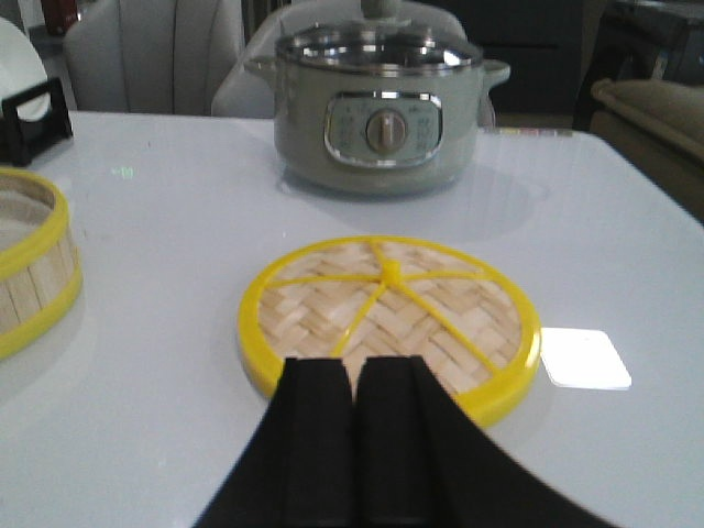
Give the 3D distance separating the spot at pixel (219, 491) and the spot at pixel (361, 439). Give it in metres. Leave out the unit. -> 0.026
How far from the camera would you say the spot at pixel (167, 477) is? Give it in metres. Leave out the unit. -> 0.294
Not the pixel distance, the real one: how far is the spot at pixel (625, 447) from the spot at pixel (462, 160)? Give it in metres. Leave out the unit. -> 0.367
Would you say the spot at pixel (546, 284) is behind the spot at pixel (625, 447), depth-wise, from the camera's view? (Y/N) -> Y
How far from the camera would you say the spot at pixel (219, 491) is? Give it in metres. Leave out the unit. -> 0.075
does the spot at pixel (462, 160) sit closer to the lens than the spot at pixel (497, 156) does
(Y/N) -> Y
